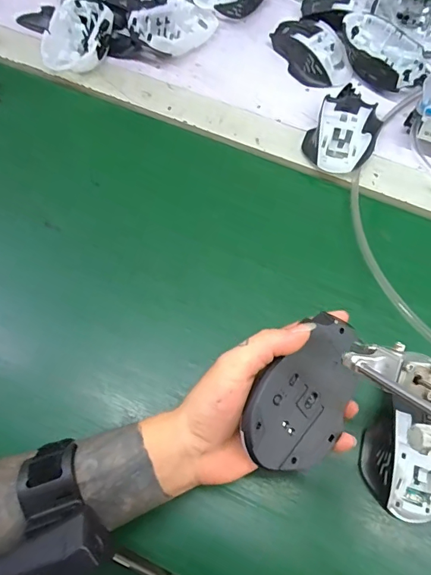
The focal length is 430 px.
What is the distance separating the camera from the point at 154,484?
28.2 cm

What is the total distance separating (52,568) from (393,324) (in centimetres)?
34.0

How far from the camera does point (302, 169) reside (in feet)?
1.573

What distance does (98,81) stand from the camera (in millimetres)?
541

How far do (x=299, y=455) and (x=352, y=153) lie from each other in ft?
1.047

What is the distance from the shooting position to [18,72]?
0.547 metres

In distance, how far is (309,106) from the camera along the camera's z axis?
519mm

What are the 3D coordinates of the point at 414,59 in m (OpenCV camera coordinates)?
(0.241, -0.275, 0.517)

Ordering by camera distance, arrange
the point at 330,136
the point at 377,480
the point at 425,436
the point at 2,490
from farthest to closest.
the point at 330,136
the point at 377,480
the point at 2,490
the point at 425,436

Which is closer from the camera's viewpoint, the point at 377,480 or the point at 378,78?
the point at 377,480

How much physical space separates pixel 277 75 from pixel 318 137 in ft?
0.455

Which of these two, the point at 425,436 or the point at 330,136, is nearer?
the point at 425,436

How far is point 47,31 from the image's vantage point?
0.537 meters

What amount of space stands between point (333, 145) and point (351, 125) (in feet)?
0.084

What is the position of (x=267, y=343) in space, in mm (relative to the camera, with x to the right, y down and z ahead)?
(34, 37, 276)

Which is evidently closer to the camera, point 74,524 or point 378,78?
point 74,524

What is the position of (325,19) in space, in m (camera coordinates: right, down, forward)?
(0.138, -0.333, 0.542)

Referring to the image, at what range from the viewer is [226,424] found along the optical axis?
0.902ft

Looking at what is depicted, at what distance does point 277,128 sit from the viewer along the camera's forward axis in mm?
505

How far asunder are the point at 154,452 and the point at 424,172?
406 mm

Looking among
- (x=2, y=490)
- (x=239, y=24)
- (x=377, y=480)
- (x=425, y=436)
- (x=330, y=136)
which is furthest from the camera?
(x=239, y=24)

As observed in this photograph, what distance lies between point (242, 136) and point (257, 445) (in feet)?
1.172

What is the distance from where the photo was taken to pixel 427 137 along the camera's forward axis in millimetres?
455
